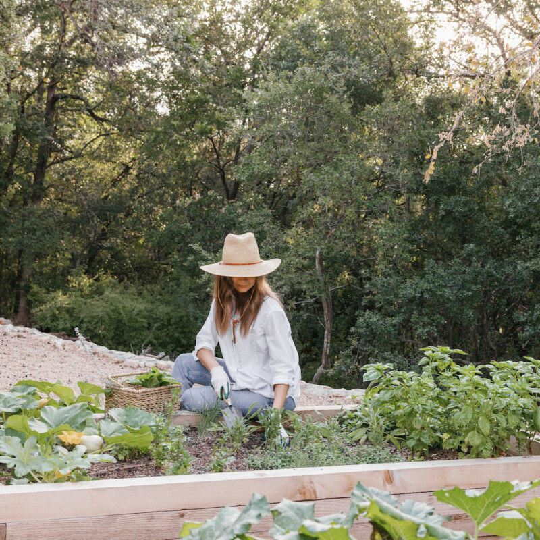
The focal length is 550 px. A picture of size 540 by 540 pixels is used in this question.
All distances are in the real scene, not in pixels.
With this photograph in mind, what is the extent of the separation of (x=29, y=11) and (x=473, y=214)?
25.8 ft

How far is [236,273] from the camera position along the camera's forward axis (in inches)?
110

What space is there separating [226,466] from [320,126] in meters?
6.77

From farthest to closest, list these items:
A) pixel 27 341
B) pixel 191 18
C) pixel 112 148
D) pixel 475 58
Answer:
pixel 112 148 → pixel 191 18 → pixel 27 341 → pixel 475 58

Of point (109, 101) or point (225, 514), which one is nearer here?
point (225, 514)

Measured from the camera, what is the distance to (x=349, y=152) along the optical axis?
8148 mm

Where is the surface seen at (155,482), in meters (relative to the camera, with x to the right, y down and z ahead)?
(-0.35, 0.65, 1.68)

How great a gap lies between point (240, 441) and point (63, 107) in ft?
36.5

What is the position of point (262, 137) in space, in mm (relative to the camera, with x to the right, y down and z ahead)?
(-126, -2157, 8898)

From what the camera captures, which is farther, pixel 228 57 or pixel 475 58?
pixel 228 57

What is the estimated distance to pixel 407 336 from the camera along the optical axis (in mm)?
8352

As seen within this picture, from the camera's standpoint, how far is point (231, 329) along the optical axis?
294 cm

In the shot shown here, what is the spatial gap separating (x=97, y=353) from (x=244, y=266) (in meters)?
4.91

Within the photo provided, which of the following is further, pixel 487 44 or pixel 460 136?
pixel 460 136

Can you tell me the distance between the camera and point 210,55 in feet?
31.2

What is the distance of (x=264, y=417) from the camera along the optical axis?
2.51 meters

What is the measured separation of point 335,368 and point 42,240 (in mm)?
6506

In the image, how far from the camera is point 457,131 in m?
8.12

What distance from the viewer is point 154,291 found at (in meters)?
11.5

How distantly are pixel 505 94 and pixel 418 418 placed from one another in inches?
271

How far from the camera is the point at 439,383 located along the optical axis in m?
2.39

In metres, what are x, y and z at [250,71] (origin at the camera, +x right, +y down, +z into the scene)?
(-0.37, -3.65, 10.07)

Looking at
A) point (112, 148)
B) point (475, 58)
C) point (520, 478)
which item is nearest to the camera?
point (520, 478)
